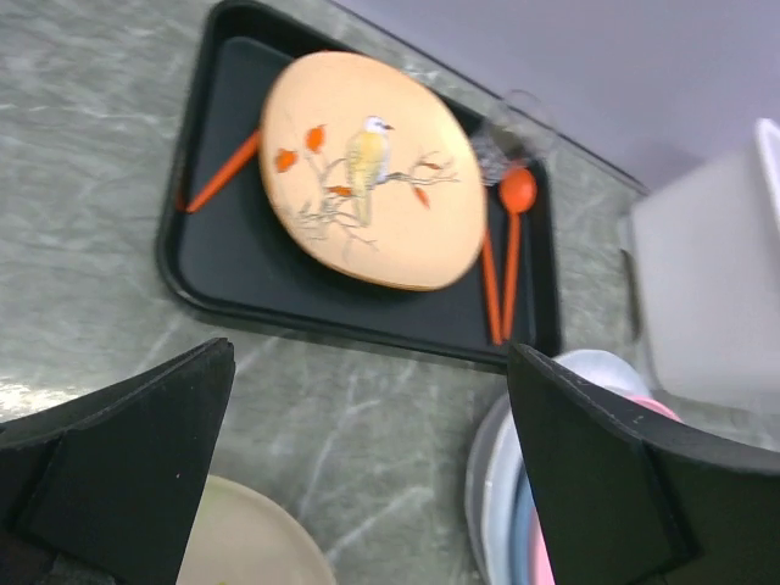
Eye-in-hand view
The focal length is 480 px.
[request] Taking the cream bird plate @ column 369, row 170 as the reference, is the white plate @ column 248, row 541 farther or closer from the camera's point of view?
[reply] closer
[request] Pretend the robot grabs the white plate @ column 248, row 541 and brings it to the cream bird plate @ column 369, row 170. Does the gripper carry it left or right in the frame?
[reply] right
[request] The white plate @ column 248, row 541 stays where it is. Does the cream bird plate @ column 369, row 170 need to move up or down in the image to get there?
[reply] down
